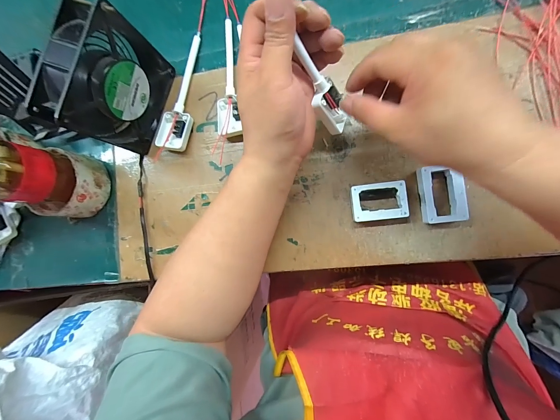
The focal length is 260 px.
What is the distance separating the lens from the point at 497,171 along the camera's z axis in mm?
172

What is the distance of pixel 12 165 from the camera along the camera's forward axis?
0.251m

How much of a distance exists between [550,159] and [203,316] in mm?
288

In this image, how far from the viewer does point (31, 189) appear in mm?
265

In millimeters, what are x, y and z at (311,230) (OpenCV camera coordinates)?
(37, 24, 306)

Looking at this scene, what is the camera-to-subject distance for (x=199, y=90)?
33.2cm

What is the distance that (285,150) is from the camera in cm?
22.0

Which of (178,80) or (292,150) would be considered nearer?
(292,150)

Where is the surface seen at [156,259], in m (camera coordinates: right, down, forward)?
(-0.160, 0.064, 0.334)

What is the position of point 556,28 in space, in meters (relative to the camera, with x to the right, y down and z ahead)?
(0.282, -0.184, 0.263)

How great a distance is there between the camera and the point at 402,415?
178 millimetres

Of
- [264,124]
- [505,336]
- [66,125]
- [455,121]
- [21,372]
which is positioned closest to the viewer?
[455,121]

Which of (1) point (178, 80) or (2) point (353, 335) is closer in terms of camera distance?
(2) point (353, 335)

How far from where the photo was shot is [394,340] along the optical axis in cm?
28.5

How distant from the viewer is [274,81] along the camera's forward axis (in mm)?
190

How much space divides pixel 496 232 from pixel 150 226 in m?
0.402

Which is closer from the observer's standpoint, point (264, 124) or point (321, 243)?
point (264, 124)

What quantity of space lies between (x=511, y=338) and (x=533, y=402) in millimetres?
102

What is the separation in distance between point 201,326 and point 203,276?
5.4cm

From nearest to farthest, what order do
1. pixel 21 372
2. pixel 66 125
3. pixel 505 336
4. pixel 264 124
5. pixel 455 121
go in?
pixel 455 121
pixel 264 124
pixel 66 125
pixel 21 372
pixel 505 336

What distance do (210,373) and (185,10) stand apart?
43.4 cm

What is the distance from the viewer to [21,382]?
257 millimetres

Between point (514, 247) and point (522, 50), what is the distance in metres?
0.207
